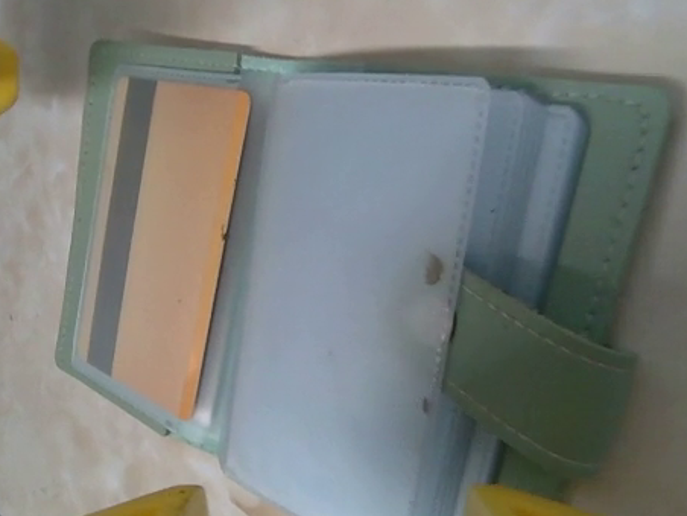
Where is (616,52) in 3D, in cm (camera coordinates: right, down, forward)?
(4.5, -3.4, 10.2)

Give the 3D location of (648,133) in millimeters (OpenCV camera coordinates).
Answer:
(49, -20, 98)

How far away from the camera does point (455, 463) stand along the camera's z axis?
0.109 meters

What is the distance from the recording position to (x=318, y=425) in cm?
12.2

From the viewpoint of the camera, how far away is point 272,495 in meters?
0.131

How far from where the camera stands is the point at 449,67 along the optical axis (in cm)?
12.1

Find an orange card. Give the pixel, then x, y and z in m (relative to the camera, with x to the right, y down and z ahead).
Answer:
[174, 244], at (-0.045, -0.004, 0.160)

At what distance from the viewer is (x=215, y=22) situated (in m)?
0.165

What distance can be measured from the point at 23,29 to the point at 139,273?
0.445 ft

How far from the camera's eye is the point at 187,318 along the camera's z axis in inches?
6.14

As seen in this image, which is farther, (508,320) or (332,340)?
(332,340)

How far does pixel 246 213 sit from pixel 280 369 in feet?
0.140

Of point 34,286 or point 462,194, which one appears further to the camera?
point 34,286

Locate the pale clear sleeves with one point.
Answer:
[348, 267]

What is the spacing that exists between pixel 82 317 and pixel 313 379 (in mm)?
103

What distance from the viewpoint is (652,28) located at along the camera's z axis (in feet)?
0.322

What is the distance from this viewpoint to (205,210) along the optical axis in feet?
0.501

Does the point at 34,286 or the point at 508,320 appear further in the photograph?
the point at 34,286

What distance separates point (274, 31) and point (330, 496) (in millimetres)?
111
